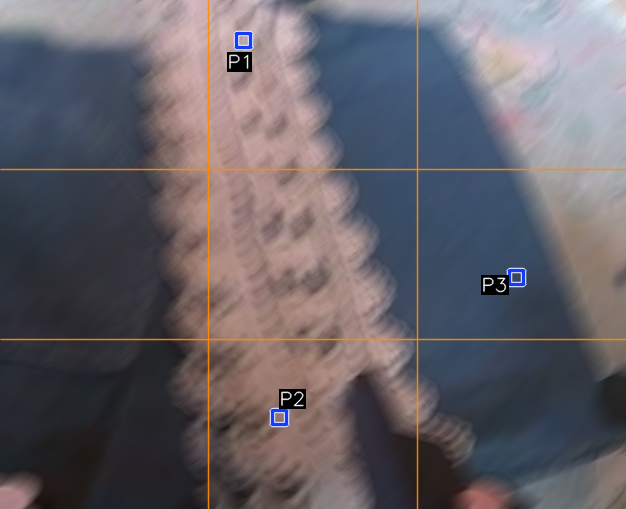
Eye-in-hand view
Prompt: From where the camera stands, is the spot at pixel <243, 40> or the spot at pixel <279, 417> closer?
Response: The spot at pixel <279, 417>, by the look of it.

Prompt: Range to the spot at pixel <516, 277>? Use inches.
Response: Somewhere near 9.3in.

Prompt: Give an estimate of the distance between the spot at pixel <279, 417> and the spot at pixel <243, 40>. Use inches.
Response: Just about 5.8in.

